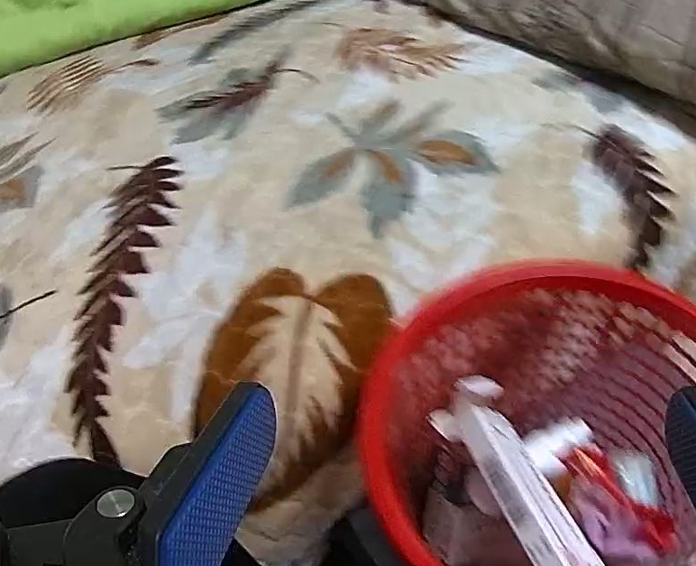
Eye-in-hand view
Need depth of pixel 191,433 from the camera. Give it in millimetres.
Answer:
It's about 266mm away.
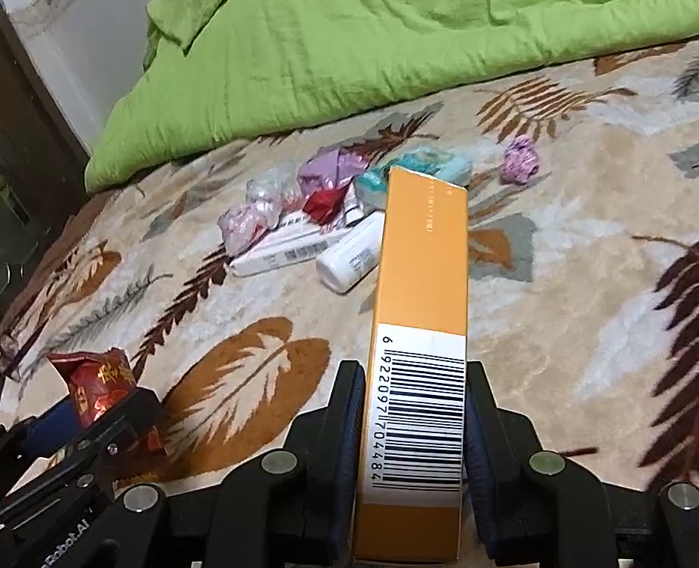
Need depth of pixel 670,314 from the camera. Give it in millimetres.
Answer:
It's about 181mm away.
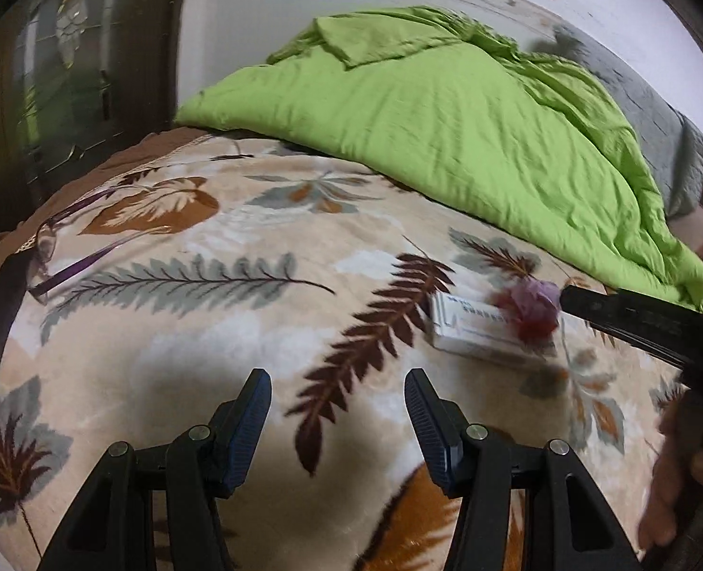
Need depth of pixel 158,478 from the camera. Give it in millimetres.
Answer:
It's about 56mm away.
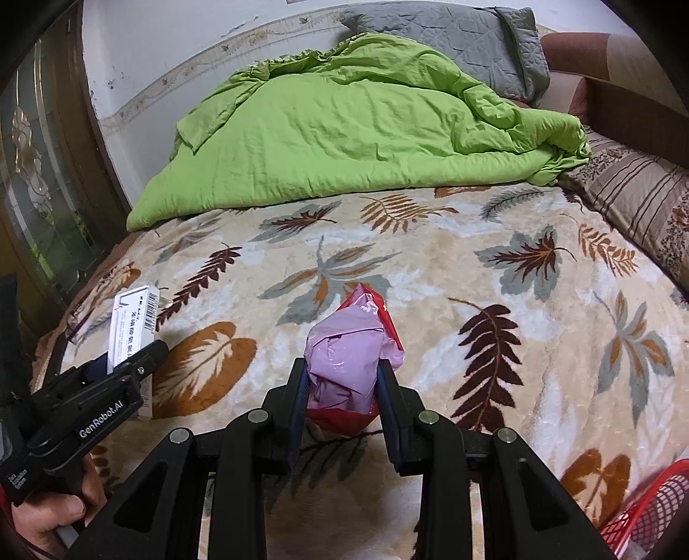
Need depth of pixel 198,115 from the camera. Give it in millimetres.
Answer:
It's about 552mm away.
